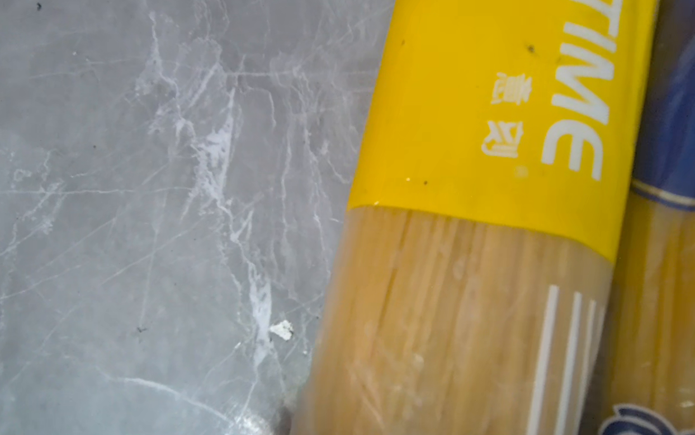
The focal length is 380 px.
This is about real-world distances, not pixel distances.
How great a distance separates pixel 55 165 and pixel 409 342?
16.1cm

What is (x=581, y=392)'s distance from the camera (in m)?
0.071

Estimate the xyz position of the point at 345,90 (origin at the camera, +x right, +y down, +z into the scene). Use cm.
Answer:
(0.0, -4.3, 14.5)

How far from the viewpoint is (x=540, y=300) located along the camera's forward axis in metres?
0.077

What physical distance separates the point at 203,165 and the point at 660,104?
5.86 inches

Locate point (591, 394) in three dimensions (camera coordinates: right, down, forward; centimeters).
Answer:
(6.2, 4.2, 8.5)

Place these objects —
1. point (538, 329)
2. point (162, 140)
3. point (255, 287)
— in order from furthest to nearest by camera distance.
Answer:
point (162, 140), point (255, 287), point (538, 329)

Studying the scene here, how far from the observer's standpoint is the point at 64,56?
0.182 m

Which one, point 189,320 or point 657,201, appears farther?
point 189,320

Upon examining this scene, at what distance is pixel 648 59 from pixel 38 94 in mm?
229

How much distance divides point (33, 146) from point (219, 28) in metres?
0.089

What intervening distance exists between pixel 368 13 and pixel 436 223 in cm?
9.7

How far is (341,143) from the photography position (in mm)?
139

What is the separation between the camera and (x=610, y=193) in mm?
83

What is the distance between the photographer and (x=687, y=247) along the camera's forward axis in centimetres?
8.0

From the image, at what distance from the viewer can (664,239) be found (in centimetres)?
8.4

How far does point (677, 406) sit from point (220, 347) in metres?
0.127

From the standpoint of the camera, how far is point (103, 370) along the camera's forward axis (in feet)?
0.454

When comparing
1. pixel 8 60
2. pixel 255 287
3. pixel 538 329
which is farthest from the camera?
pixel 8 60

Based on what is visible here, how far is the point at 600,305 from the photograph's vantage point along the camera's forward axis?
0.077 metres

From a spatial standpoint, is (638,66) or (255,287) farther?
(255,287)

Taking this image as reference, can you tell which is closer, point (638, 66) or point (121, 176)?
point (638, 66)

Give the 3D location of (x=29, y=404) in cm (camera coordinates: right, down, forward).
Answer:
(-11.1, 6.2, 14.2)
